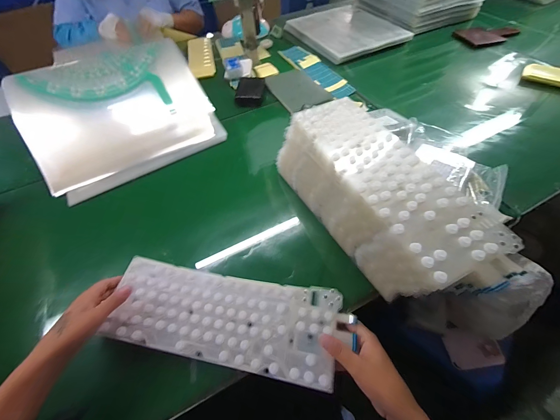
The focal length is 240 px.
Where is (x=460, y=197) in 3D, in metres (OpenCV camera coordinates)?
(0.238, -0.016, 0.313)

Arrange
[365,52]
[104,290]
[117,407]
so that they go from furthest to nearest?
[365,52] → [104,290] → [117,407]

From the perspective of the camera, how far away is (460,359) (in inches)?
22.10

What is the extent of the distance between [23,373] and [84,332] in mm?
58

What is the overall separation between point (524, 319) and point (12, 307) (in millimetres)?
1094

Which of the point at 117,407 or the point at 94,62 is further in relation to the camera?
the point at 94,62

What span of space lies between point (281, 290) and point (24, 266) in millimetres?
589

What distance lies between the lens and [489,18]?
3.304 feet

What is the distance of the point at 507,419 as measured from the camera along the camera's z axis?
0.509m

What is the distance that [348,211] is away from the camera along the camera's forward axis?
1.246ft

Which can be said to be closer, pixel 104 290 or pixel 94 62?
pixel 104 290

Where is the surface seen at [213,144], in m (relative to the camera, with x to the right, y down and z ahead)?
(-0.174, -0.173, 0.630)

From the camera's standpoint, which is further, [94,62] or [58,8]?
[58,8]

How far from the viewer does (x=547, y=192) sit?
0.476 metres

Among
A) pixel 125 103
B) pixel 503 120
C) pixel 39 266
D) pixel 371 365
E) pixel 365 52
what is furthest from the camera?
pixel 503 120

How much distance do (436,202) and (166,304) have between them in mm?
420

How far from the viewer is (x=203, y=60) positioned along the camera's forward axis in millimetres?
1093

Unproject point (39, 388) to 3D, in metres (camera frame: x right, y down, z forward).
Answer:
(-0.271, 0.201, 0.269)

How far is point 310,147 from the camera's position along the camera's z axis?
1.333ft

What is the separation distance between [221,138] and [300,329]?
0.497 meters

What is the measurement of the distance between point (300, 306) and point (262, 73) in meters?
0.781

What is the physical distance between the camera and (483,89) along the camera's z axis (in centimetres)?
108.8

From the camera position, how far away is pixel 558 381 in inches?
20.18
